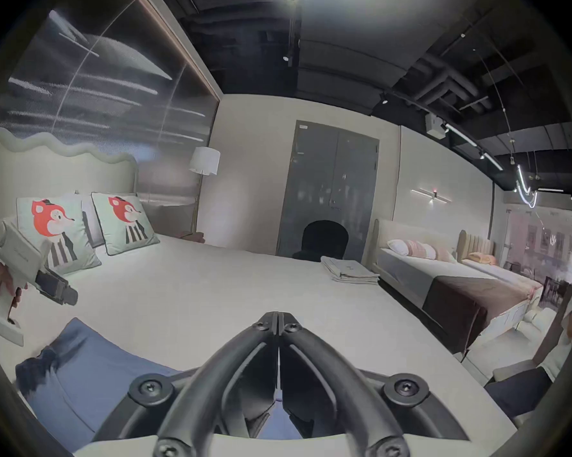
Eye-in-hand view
Point x=379, y=260 lies at roughly 2.51 metres from the camera.
Of the pair point x=408, y=150 and point x=387, y=284, the one farther out is point x=408, y=150.
In camera coordinates, point x=294, y=164 has a depth of 2.73 metres.
